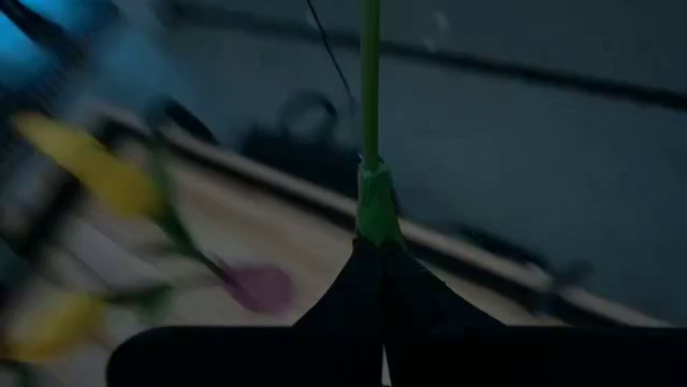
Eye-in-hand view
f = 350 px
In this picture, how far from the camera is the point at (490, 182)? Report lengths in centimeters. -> About 133.7 cm
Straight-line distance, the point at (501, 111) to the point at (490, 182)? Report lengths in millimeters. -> About 327 mm
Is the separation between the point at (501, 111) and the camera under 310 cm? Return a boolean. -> True
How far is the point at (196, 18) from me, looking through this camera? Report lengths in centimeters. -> About 218.6 cm
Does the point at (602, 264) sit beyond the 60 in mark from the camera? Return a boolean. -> False
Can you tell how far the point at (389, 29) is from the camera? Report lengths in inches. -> About 69.4 in
